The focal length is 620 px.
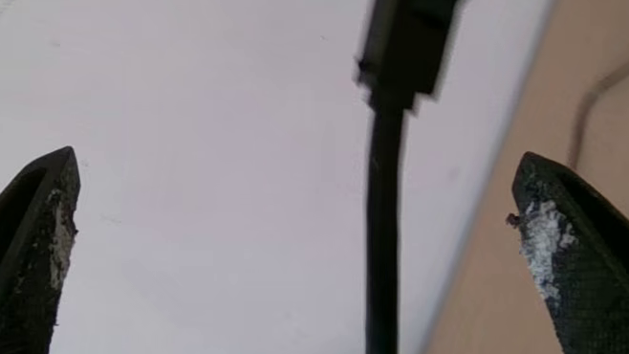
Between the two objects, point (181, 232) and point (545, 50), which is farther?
point (545, 50)

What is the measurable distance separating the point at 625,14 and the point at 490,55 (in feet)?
0.313

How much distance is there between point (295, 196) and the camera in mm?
453

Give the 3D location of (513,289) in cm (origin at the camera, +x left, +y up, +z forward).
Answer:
(-14.5, -8.3, 47.3)

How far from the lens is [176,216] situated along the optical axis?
0.415 meters

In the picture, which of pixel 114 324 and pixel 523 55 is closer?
pixel 114 324

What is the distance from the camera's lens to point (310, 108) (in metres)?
0.454

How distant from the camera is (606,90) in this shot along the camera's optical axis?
0.471 metres

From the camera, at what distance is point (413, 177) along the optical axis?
0.500 meters

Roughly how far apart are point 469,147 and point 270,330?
0.219m

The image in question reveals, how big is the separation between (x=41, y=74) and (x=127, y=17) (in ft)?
0.215

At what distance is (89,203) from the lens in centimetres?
39.0

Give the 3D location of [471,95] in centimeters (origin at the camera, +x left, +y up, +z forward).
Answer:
(-12.4, 6.5, 51.8)

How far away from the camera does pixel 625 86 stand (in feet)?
1.504

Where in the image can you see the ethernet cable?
(384, 285)

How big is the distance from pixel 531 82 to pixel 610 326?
46.8cm

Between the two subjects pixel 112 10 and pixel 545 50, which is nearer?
pixel 112 10

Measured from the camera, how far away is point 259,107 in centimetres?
43.6
